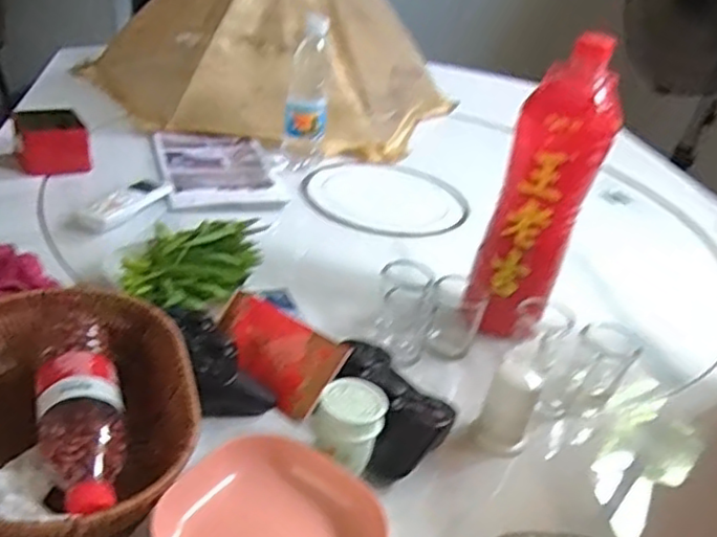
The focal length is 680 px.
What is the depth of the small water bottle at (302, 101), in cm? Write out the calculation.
Endpoints: (311, 12), (302, 169)
Physical size ~ 24.6 cm
Apparent size = sqrt((311 - 302)**2 + (169 - 12)**2) = 157 px
Distance = focal length * physical size / apparent size = 680 * 24.6 / 157 = 106.5 cm
